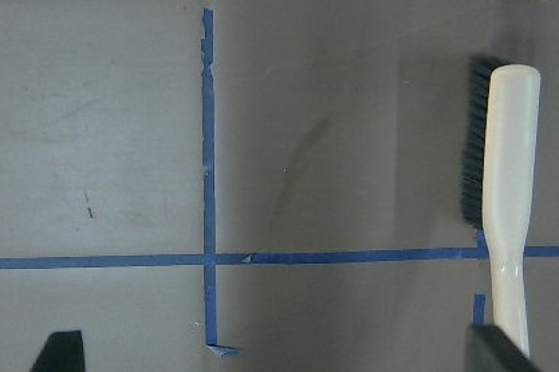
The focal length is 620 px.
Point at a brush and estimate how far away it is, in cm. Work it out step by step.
Position in the image: (503, 88)
Opposite edges: (461, 204), (529, 206)
Apparent size = √((529 − 461)² + (206 − 204)²) = 68 px
Real size ≈ 5.6 cm
Depth = focal length × real size / apparent size = 620 × 5.6 / 68 = 51.1 cm
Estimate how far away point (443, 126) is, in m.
0.534
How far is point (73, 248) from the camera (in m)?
0.542
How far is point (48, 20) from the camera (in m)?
0.512
